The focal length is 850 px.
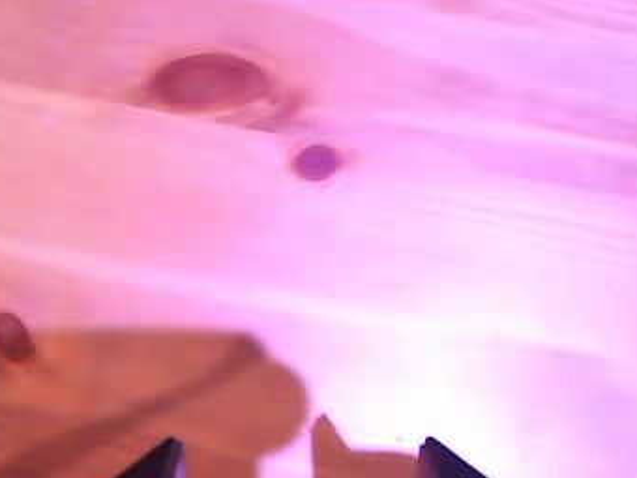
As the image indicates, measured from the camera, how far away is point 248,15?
10.34 inches

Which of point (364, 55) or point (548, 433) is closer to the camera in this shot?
point (548, 433)

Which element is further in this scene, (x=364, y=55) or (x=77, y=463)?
(x=364, y=55)

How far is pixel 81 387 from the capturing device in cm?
23.5

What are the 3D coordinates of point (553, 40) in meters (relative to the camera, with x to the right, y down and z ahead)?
(0.070, -0.059, 0.260)

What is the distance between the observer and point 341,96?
10.08 inches

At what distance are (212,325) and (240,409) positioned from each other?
0.99 inches

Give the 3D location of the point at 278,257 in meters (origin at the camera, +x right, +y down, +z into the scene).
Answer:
(-0.012, 0.005, 0.244)

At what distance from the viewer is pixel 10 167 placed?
25.1 cm

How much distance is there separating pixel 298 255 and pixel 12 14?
117 millimetres

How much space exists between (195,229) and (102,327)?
3.9 cm

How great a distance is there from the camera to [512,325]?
240 mm

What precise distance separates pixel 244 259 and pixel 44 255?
5.8 cm

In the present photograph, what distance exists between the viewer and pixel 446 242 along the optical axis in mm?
245

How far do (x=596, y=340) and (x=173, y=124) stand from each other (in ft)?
0.449

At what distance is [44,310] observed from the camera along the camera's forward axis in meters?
0.240

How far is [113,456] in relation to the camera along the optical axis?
0.230 meters

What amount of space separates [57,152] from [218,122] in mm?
49

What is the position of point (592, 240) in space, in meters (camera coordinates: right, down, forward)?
(0.078, 0.001, 0.245)

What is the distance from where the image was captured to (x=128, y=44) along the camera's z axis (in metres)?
0.260

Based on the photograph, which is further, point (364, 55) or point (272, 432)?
point (364, 55)
